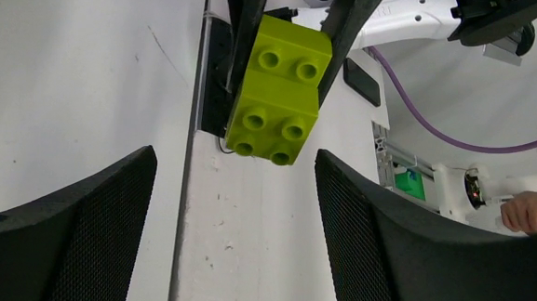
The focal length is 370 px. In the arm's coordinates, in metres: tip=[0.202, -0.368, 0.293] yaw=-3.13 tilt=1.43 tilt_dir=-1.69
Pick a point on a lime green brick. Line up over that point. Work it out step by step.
Lime green brick: pixel (289, 51)
Going straight down, the gripper lands at: (42, 236)
Error right in the picture: about 0.000 m
Error up in the picture: about 0.034 m
Picture right, in the arm's axes = (cos(yaw), sin(yaw)) = (cos(-3.13), sin(-3.13)) = (-1.000, -0.012)
Picture up, in the arm's axes = (-sin(yaw), cos(yaw)) = (0.012, -1.000)
Move = error right * picture right + error up * picture up = 0.000 * (-1.000, -0.012) + 0.034 * (0.012, -1.000) = (0.000, -0.034) m
Target = tip + move = (0.202, -0.368) + (0.000, -0.034) = (0.202, -0.402) m
Distance to move = sqrt(0.000^2 + (-0.034)^2) = 0.034 m
Lined up before moving (within 0.02 m)? 0.034 >= 0.02, so no
